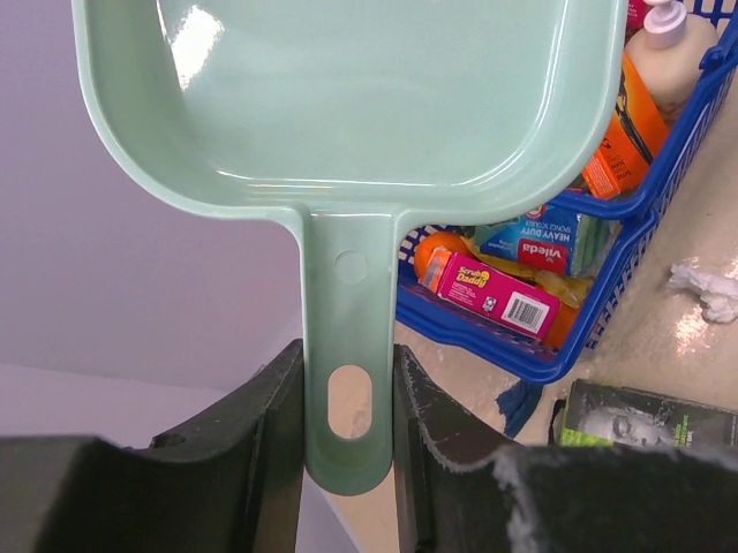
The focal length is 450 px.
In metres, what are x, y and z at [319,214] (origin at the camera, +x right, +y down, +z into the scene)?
(-0.015, -0.017, 0.117)

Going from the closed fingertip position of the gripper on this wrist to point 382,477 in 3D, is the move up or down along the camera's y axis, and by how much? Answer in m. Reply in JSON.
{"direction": "down", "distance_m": 0.033}

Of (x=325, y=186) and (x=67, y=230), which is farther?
(x=67, y=230)

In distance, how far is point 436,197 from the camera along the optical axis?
5.11 inches

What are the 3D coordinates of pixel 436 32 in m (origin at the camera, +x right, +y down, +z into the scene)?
(0.017, -0.071, 0.128)

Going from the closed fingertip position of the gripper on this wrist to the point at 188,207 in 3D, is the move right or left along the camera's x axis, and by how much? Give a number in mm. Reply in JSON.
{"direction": "left", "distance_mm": 40}

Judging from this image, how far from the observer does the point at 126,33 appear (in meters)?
0.120

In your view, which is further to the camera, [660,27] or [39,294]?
[39,294]

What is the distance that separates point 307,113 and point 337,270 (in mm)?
49

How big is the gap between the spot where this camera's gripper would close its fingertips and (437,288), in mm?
261

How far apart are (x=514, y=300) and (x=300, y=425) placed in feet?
1.022

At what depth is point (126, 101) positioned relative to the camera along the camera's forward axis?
119mm

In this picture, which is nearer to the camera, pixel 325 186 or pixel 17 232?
pixel 325 186

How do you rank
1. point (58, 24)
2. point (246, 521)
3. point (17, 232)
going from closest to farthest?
point (246, 521), point (58, 24), point (17, 232)

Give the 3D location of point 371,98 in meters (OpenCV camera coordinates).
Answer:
(-0.001, -0.053, 0.132)

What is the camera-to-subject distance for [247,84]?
131 millimetres

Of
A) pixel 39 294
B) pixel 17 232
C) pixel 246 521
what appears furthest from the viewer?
pixel 39 294

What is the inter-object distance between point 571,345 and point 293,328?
20.31 inches

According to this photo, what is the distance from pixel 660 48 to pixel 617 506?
478 mm

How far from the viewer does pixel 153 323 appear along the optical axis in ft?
1.890

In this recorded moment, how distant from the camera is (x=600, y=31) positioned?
111 mm

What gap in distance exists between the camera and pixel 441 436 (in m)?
0.077

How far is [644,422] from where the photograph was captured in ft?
1.284

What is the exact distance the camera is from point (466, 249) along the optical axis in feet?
1.683

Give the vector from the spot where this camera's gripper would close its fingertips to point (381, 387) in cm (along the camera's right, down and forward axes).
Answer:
(0.9, 0.6, -2.1)

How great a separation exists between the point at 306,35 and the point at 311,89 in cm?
1.5
